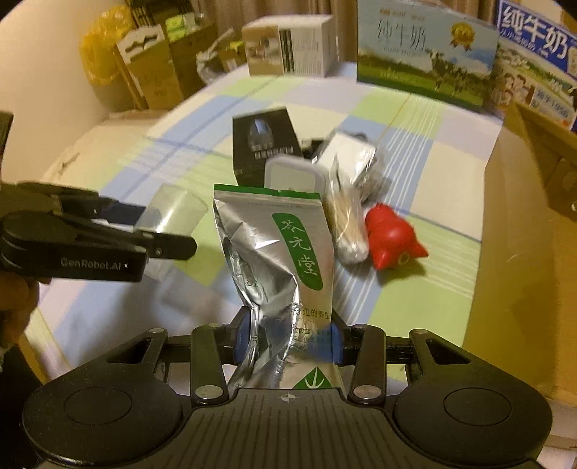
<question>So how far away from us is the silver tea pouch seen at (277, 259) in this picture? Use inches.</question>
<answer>5 inches</answer>
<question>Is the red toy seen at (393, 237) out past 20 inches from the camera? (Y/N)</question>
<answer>N</answer>
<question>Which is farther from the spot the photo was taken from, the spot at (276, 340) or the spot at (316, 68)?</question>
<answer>the spot at (316, 68)</answer>
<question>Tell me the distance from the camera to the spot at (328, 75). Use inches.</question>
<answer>20 inches</answer>
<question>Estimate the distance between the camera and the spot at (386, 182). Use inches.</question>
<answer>12 inches</answer>
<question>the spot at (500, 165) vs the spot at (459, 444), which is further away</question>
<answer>the spot at (500, 165)</answer>
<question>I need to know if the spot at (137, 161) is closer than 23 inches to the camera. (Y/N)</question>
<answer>Y</answer>
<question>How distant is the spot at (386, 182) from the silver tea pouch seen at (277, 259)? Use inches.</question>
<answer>10 inches</answer>
